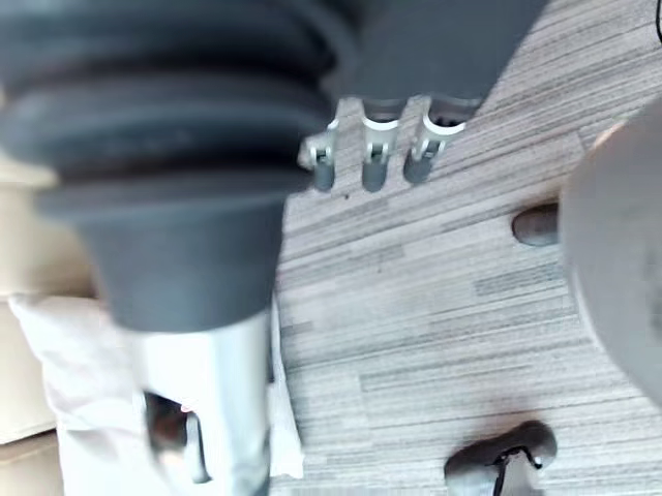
- Is the distance from the camera to point 615,91 greater than the distance to point 224,409?
- Yes.
- Is the distance from the camera to point 535,54 greater than the distance to point 652,215?
- Yes.
- Is the distance from the camera to point 599,367 greater than the distance to point 292,411?
- No.
- Find the real distance, not the image one, between point 224,409 and point 292,411. (Unit: centimeters)
- Approx. 59.3 centimeters.
- What's the distance to point 429,187 from the camera position, in centimeters?
- Approx. 58.4 centimeters.
- Quick check: how far is point 429,187 from point 652,215, in centimeters?
- Approx. 44.5 centimeters.
